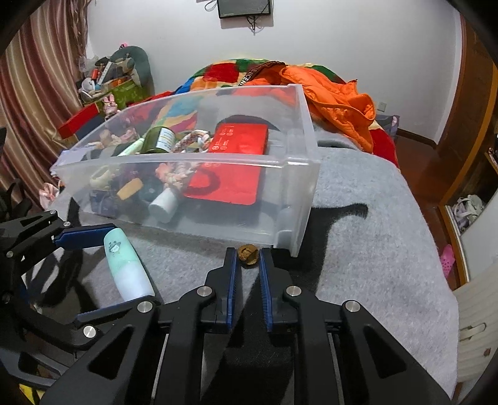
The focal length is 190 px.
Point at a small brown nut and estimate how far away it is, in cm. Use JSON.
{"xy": [247, 254], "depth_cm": 12.2}
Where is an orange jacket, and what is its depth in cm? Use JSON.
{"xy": [336, 93], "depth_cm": 38.9}
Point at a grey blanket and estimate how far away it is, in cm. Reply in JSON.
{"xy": [373, 249], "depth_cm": 11.7}
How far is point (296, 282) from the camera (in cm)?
11.2
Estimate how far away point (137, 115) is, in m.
0.237
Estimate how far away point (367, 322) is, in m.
0.053
